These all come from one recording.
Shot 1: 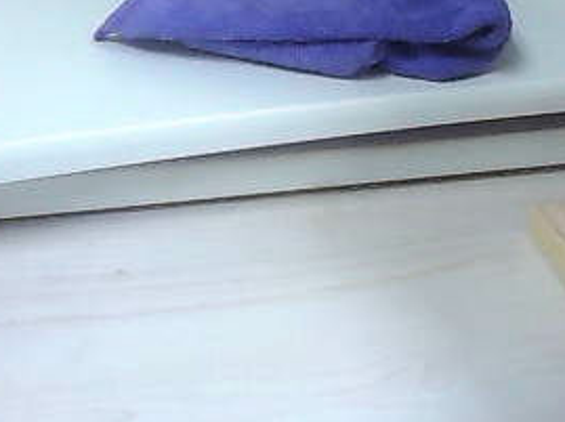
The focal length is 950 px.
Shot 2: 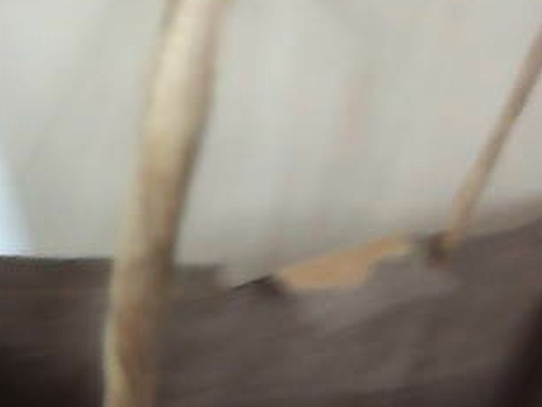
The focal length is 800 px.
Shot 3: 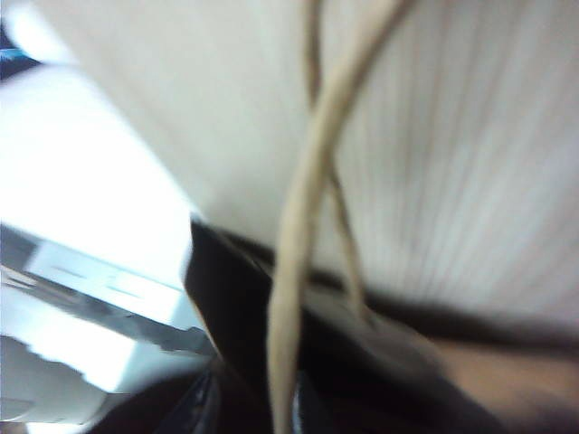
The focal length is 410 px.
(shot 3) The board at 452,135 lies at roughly 2.6 in from the camera.
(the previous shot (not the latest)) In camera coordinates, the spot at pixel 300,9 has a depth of 7.4 in.
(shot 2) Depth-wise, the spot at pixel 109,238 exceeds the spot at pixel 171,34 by 3.4 in.
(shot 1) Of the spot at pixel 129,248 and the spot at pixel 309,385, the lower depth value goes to the spot at pixel 309,385.
